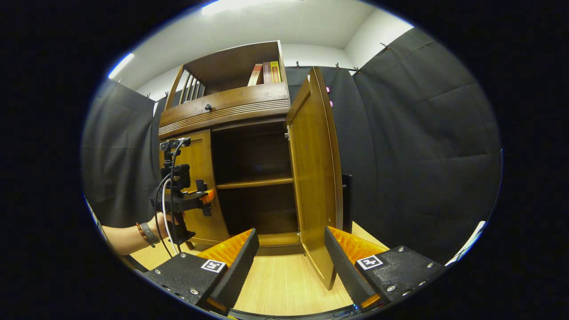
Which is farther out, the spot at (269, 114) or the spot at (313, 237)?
That's the spot at (269, 114).
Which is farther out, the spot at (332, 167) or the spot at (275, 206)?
That's the spot at (275, 206).
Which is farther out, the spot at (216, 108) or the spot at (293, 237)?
That's the spot at (293, 237).
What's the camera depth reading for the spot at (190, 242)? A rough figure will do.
52cm, roughly.
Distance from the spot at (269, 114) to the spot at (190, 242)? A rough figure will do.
My estimate is 82cm.
